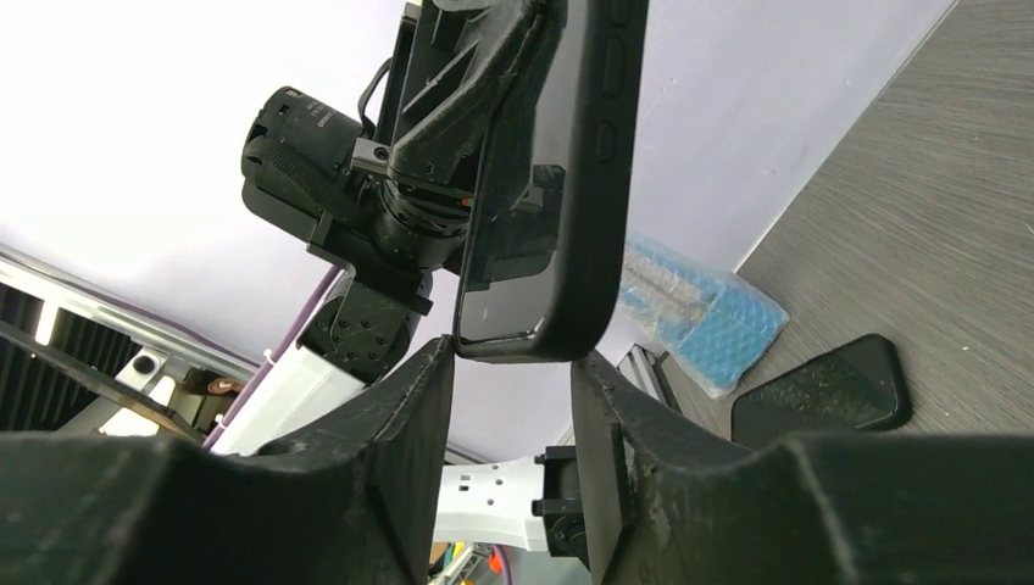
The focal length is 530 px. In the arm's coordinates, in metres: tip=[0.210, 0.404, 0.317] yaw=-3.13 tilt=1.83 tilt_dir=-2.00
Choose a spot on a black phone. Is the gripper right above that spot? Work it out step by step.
Black phone: pixel (540, 274)
Spot straight below the gripper: below the image
Offset right in the image: about 0.036 m
Offset up in the image: about -0.043 m (measured parallel to the ground, though from here the point appears above the landing spot)
Image right, in the arm's axes = (cos(yaw), sin(yaw)) = (cos(-3.13), sin(-3.13)) = (-1.000, -0.012)
Image up, in the arm's axes = (-sin(yaw), cos(yaw)) = (0.012, -1.000)
Move = offset right * image right + offset up * image up = 0.036 * (-1.000, -0.012) + (-0.043) * (0.012, -1.000) = (-0.037, 0.043) m
Goal = tip + move = (0.210, 0.404) + (-0.037, 0.043) = (0.173, 0.447) m
Distance to move = sqrt((-0.037)^2 + 0.043^2) = 0.057 m
Lined up (within 0.02 m)? 0.057 >= 0.02, so no
